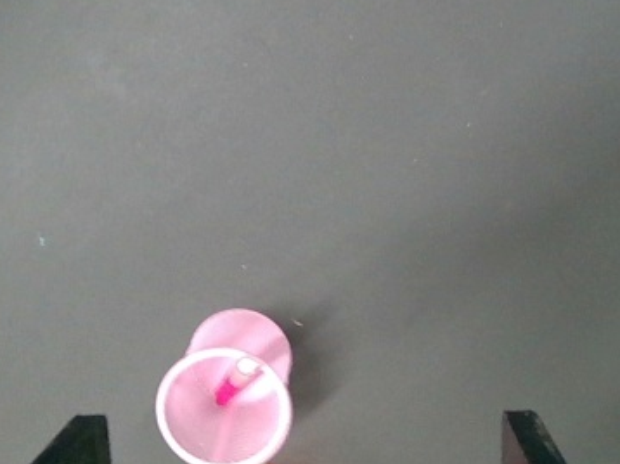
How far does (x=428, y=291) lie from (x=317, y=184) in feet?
0.410

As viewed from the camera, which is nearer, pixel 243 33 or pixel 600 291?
pixel 243 33

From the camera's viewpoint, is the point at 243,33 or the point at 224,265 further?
the point at 224,265

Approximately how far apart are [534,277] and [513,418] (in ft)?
1.372

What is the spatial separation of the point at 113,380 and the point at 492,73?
15.36 inches

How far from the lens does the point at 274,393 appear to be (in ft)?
1.640

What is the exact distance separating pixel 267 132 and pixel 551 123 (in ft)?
0.729

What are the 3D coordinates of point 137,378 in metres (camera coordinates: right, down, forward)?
(-0.140, 0.119, 0.561)

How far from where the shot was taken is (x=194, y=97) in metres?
0.515

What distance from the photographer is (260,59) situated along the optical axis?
0.508 m

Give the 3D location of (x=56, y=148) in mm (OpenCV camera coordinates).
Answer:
(-195, -65, 525)

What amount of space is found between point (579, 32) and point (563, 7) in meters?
0.022

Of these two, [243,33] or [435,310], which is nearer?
[243,33]

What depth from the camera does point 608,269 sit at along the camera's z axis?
1.756 feet

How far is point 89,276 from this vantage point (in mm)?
545

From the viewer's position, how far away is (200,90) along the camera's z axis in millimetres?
514

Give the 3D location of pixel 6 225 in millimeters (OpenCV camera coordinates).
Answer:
(-237, -5, 538)

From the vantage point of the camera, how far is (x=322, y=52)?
506mm

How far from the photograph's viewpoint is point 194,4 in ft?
1.644

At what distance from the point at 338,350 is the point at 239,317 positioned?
0.279 feet

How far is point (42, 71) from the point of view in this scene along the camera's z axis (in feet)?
1.686
